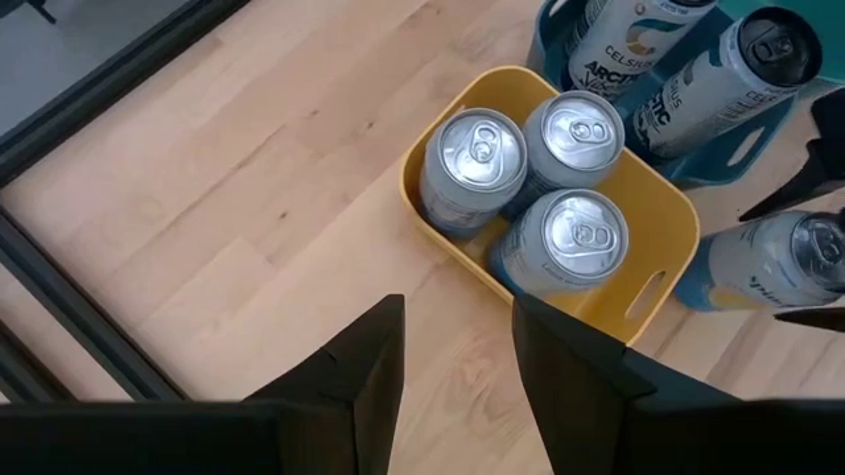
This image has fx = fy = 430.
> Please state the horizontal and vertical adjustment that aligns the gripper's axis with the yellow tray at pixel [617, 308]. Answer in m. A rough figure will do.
Right 0.15 meters; down 0.11 meters.
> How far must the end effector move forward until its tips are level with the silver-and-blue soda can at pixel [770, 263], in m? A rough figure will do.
About 0.16 meters.
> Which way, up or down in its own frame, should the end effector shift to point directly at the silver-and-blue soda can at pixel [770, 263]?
Down.
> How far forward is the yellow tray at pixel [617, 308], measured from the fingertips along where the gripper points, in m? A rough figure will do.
About 0.21 meters.
